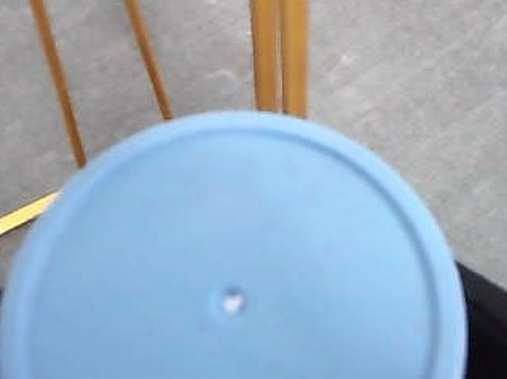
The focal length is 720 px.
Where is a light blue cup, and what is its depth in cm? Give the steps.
Pixel: (231, 324)
Edge pixels: (0, 313), (463, 313)
Size in the image = 463 - 0 = 463 px
Physical size ≈ 5.6 cm
Depth = focal length · physical size / size in the image = 720 · 5.6 / 463 = 8.7 cm
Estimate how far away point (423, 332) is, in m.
0.086
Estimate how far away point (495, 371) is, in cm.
10.4
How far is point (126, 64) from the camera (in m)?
0.300
